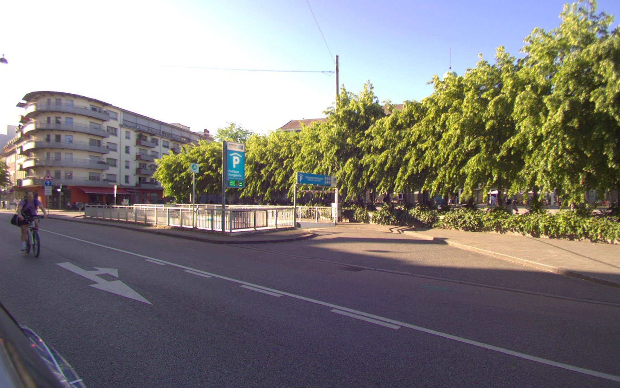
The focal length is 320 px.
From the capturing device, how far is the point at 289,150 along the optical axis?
1061 inches

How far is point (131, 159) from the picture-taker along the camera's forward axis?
63.3m

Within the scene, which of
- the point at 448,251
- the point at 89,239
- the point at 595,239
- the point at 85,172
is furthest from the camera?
the point at 85,172

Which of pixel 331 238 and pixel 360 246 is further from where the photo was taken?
pixel 331 238

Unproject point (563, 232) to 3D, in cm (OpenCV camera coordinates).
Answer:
(910, 137, 1136)

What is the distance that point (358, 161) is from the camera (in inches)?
736

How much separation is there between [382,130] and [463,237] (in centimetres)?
744

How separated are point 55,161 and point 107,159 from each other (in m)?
7.86

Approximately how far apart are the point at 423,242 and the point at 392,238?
1.56 m

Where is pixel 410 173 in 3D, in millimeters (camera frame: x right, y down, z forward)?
(5126, -916, 15600)

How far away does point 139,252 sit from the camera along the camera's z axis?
31.5ft

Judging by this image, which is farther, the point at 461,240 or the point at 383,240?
the point at 383,240

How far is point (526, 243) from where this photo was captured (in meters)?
10.5

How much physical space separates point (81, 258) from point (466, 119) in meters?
14.0

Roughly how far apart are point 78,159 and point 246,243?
179 feet

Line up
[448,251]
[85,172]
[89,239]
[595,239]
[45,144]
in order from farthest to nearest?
[85,172]
[45,144]
[89,239]
[595,239]
[448,251]

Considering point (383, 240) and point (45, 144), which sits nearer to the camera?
point (383, 240)

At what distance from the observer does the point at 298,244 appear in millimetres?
11719

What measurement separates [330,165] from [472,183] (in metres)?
9.49

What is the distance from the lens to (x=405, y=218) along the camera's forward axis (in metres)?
17.1

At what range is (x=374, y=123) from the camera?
734 inches

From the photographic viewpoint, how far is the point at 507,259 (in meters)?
8.55

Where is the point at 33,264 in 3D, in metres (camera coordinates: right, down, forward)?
(-6.29, 1.62, 7.45)
